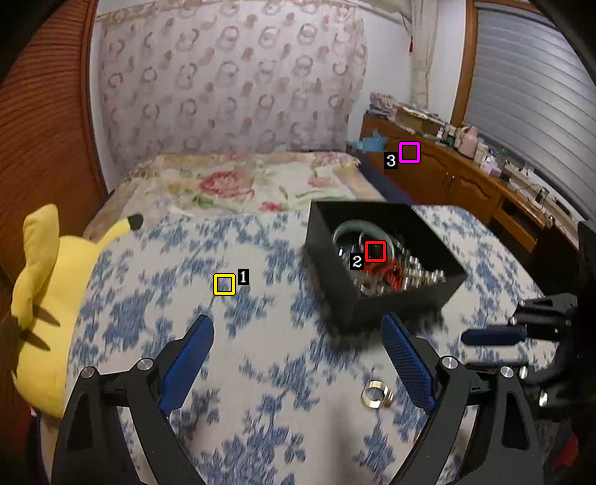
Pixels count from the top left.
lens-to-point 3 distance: 1495mm
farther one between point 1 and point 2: point 2
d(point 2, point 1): 168mm
